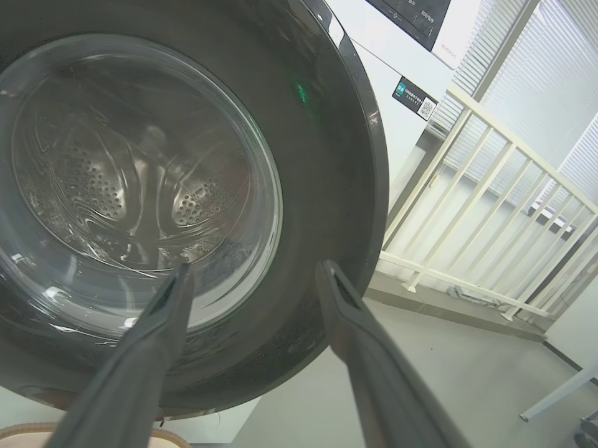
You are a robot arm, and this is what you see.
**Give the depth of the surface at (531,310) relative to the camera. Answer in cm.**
213.1

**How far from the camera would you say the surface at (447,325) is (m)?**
1.717

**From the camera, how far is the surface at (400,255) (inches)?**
66.1

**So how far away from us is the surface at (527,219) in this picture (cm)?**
179.4

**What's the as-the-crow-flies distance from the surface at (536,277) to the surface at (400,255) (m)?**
1.053

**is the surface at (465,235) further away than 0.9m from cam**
Yes

